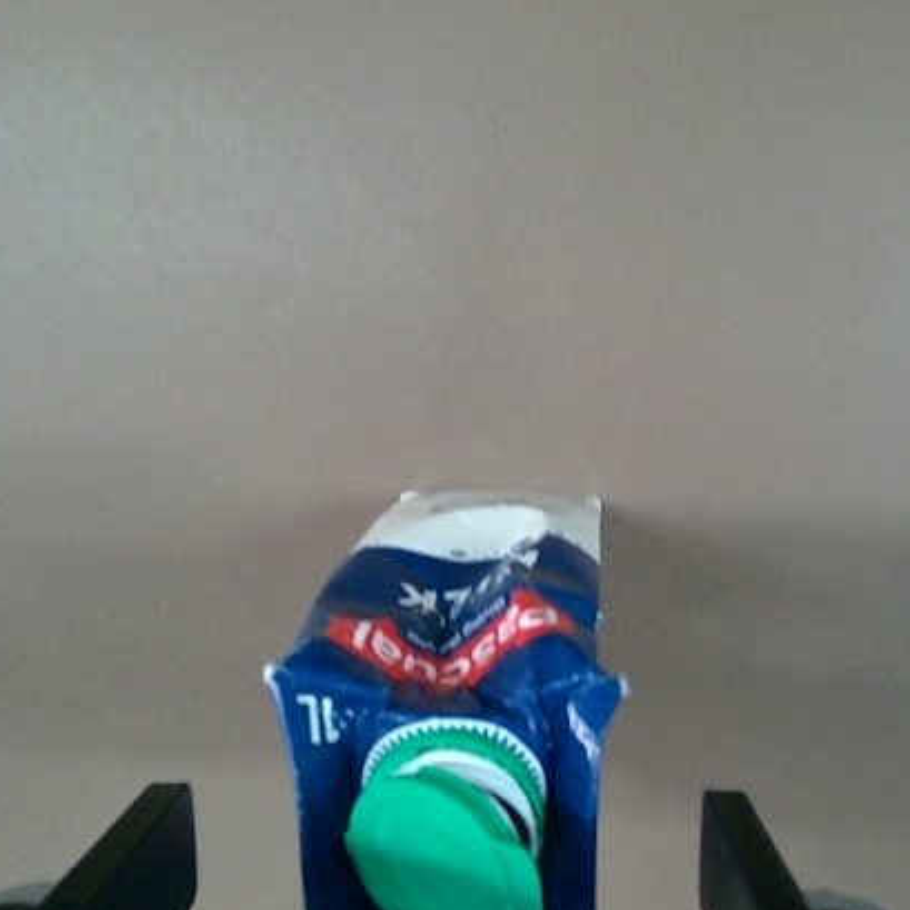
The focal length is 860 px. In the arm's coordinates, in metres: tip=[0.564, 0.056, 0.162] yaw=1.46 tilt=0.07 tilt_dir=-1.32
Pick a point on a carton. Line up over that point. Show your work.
Carton: at (452, 673)
Spot straight below the gripper: (456, 810)
Error right in the image ≈ 0.000 m
Error up in the image ≈ 0.027 m
Image right, in the arm's axes = (cos(yaw), sin(yaw)) = (cos(1.46), sin(1.46)) = (0.111, 0.994)
Image up, in the arm's axes = (-sin(yaw), cos(yaw)) = (-0.994, 0.111)
Move = error right * image right + error up * image up = 0.000 * (0.111, 0.994) + 0.027 * (-0.994, 0.111) = (-0.027, 0.003) m
New position = tip + move = (0.564, 0.056) + (-0.027, 0.003) = (0.537, 0.059) m
Length of the move = sqrt((-0.027)^2 + 0.003^2) = 0.027 m
Lined up to begin with (within 0.02 m)? 0.027 >= 0.02, so no
